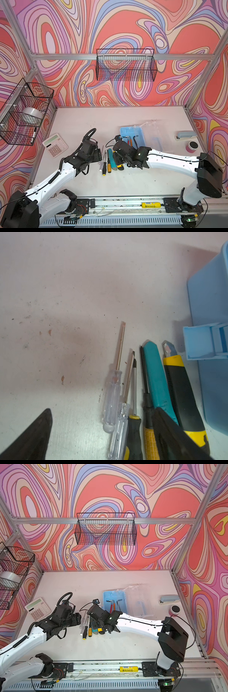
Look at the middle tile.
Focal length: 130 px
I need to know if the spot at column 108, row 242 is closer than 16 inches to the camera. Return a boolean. True
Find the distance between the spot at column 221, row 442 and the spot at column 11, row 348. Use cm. 35.0 centimeters
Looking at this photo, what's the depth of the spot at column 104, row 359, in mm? 188 millimeters
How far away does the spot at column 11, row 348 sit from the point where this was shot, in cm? 15.3 centimeters
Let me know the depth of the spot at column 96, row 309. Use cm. 19.6 centimeters
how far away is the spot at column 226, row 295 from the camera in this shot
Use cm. 18.9 centimeters
